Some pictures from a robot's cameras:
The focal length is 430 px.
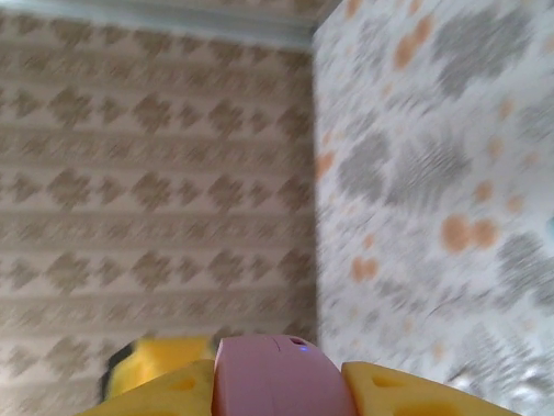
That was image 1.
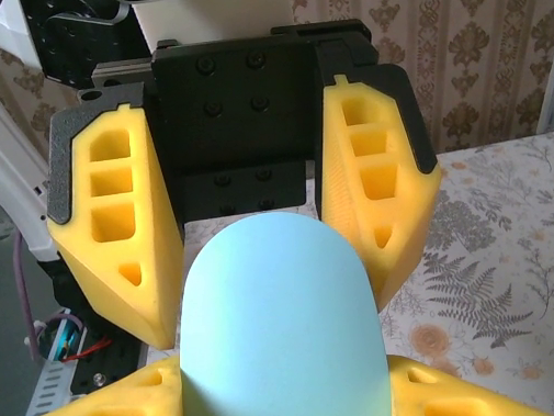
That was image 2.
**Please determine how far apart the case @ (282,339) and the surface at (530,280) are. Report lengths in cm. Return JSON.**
{"result_cm": 52.0}

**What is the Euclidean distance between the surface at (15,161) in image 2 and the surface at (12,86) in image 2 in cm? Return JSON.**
{"result_cm": 34.2}

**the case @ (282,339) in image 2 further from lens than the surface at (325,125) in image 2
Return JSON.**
{"result": false}

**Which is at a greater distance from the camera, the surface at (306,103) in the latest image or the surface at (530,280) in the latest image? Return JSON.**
{"result": "surface at (530,280) in the latest image"}

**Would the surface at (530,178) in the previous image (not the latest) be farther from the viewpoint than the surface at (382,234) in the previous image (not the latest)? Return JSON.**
{"result": false}

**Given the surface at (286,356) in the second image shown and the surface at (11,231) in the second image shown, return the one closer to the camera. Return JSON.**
{"result": "surface at (286,356) in the second image shown"}

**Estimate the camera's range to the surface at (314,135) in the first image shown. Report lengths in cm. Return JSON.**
{"result_cm": 87.6}

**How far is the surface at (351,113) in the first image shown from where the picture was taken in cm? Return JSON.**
{"result_cm": 66.4}

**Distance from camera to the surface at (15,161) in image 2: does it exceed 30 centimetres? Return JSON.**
{"result": true}

